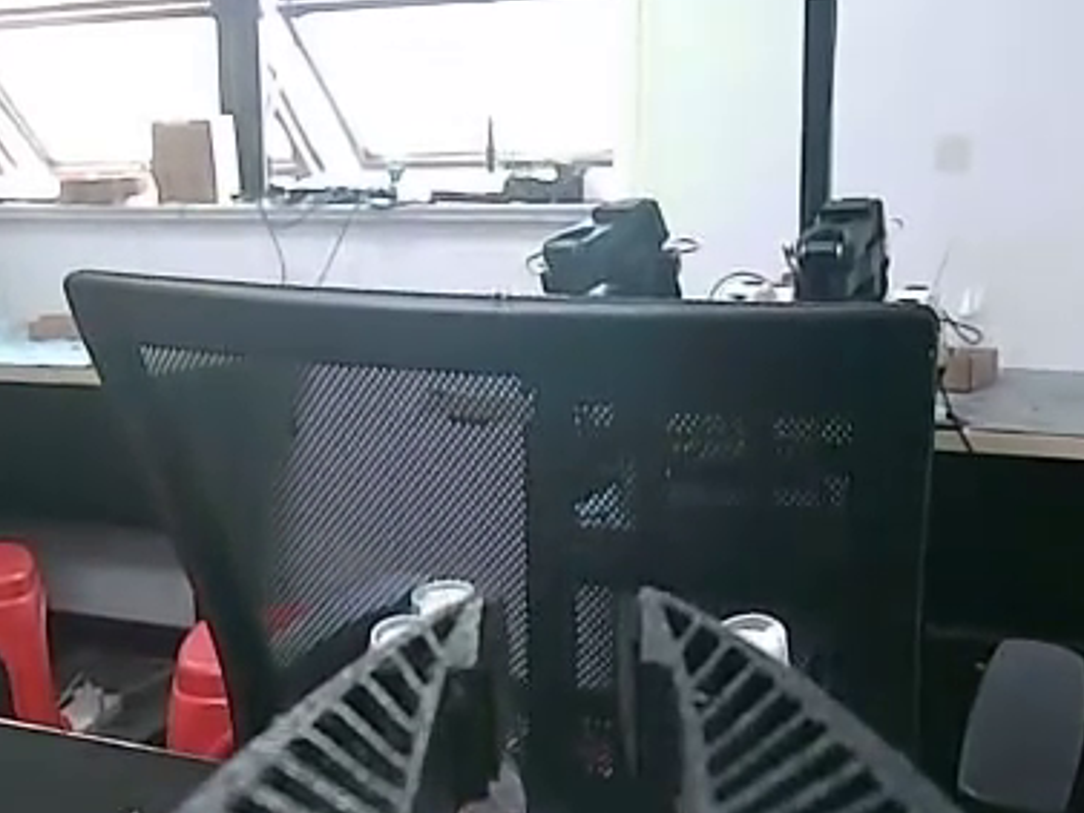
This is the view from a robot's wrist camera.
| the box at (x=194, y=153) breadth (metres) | 0.158 |
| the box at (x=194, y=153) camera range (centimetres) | 240.1 |
